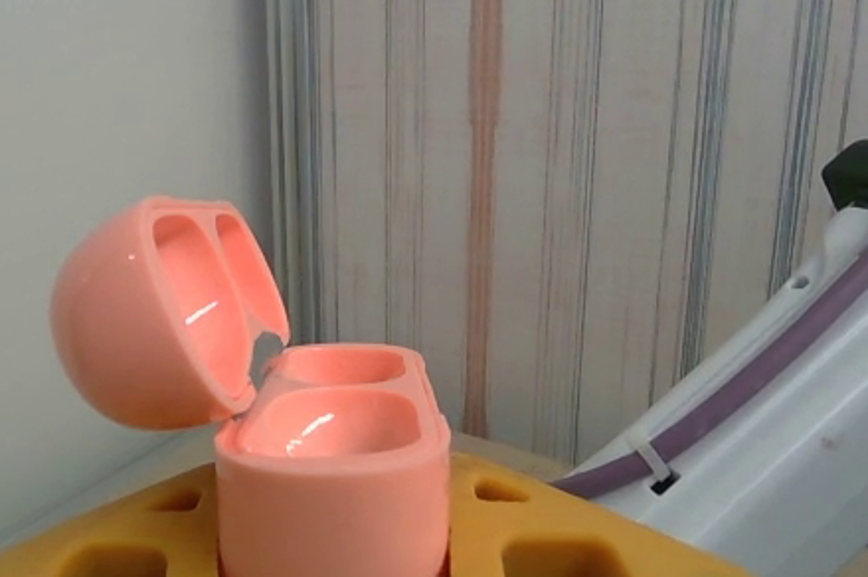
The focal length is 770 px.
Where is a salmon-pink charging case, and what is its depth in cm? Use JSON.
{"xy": [341, 536], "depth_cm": 6.0}
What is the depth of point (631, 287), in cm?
78.8
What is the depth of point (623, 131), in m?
0.765
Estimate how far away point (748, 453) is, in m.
0.206
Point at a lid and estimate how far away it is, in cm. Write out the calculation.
Pixel: (165, 299)
Endpoints: (124, 212), (208, 421)
Apparent size = √((208 - 124)² + (421 - 212)²) = 225 px
Actual size ≈ 2.0 cm
Depth = focal length · actual size / apparent size = 770 · 2.0 / 225 = 6.8 cm
